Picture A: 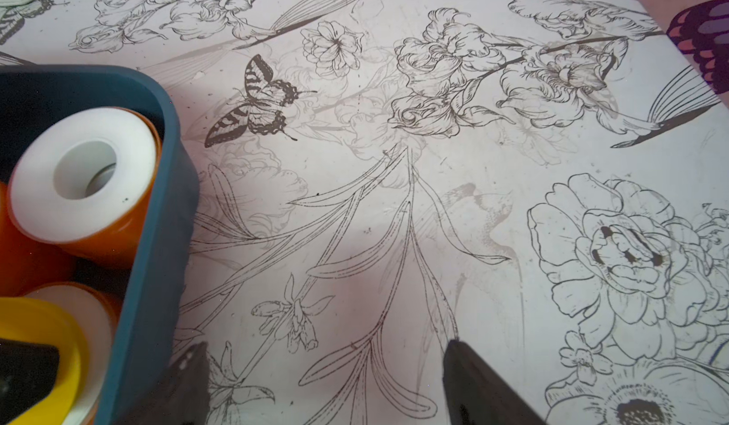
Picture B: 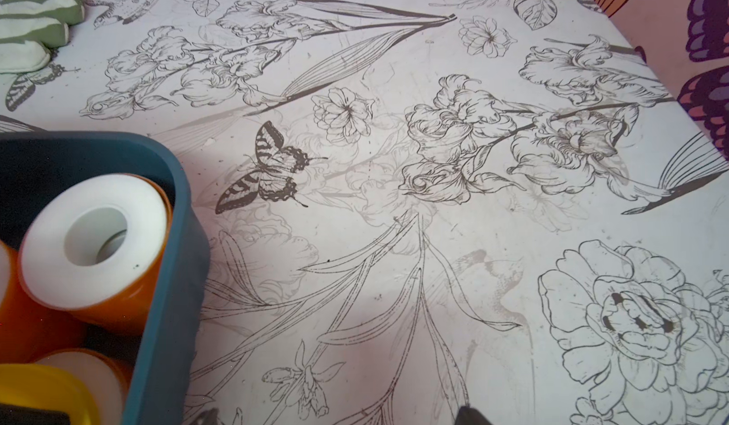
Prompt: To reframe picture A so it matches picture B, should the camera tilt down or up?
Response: up

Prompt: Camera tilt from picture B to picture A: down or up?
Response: down

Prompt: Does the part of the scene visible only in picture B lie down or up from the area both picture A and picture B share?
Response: up

